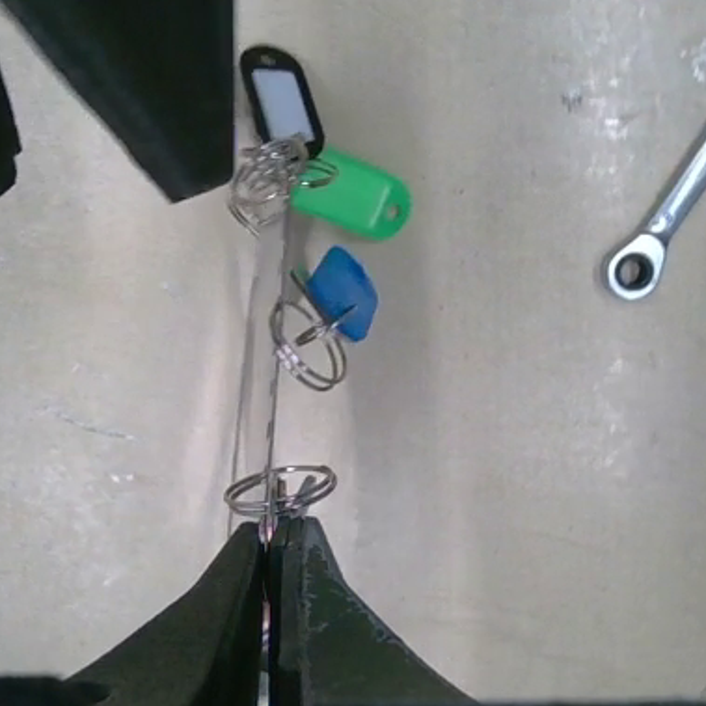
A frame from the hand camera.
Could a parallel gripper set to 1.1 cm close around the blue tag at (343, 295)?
No.
